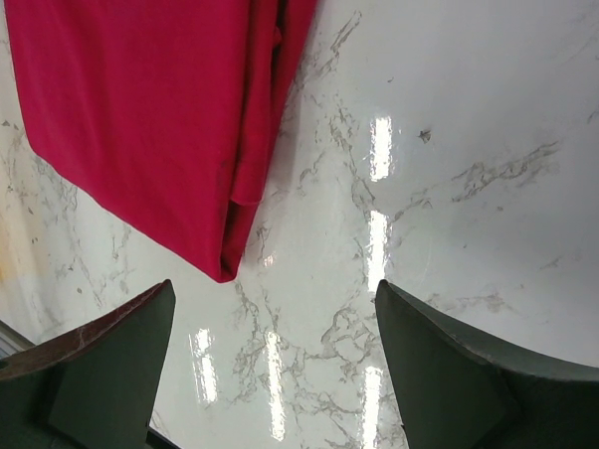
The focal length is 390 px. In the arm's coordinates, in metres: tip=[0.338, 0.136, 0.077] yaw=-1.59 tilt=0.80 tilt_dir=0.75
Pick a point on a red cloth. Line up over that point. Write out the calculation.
Red cloth: pixel (153, 98)
Going straight down, the gripper lands at: (349, 246)
Error right in the image ≈ -0.117 m
Error up in the image ≈ 0.074 m
Image right, in the arm's axes = (cos(yaw), sin(yaw)) = (cos(-1.59), sin(-1.59)) = (-0.019, -1.000)
Image up, in the arm's axes = (-sin(yaw), cos(yaw)) = (1.000, -0.019)
Move = error right × image right + error up × image up = -0.117 × (-0.019, -1.000) + 0.074 × (1.000, -0.019) = (0.076, 0.116) m
Target = tip + move = (0.338, 0.136) + (0.076, 0.116) = (0.414, 0.252) m
Length of the move = √(0.076² + 0.116²) = 0.139 m
Lined up before moving (within 0.02 m)? 0.139 ≥ 0.02, so no
